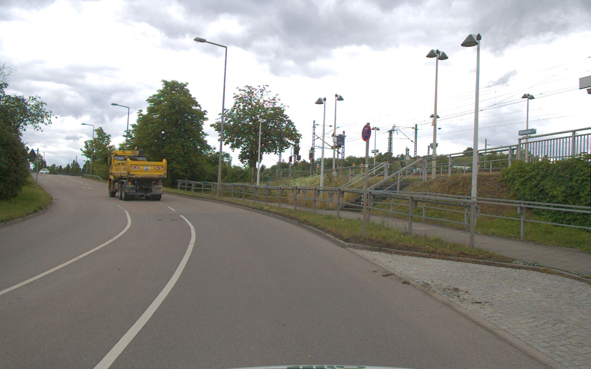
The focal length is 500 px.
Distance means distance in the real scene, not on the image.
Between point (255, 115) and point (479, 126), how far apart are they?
93.7 feet

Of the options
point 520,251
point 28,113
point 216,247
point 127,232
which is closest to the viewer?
point 520,251

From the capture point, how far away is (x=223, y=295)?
7.03 meters

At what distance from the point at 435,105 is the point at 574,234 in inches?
475

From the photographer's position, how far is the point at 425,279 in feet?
26.7

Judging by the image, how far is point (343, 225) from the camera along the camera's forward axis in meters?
14.9

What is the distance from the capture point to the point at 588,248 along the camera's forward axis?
12.0 metres

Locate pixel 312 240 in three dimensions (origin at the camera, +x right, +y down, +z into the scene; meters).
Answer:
(0.33, 1.52, 13.29)

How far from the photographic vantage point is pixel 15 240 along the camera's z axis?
13.3 metres

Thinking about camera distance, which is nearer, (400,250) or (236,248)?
(400,250)

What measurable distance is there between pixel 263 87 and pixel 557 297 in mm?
36998

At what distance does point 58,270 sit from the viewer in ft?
29.2

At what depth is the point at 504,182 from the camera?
1825 cm

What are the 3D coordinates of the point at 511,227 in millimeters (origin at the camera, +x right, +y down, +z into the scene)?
(6469, 1345, 15211)

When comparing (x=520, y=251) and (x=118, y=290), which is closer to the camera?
(x=118, y=290)

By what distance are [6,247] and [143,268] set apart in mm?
4954

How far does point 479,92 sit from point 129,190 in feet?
77.6

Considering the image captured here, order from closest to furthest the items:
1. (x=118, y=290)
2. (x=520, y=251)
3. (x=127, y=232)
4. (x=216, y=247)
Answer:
(x=118, y=290)
(x=520, y=251)
(x=216, y=247)
(x=127, y=232)

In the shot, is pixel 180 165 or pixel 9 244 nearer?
pixel 9 244

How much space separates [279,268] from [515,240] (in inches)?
300

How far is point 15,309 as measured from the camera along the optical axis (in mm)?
6171

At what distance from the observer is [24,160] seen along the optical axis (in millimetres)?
22837

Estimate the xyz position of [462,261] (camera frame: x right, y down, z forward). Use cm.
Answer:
(328, 154, 1003)
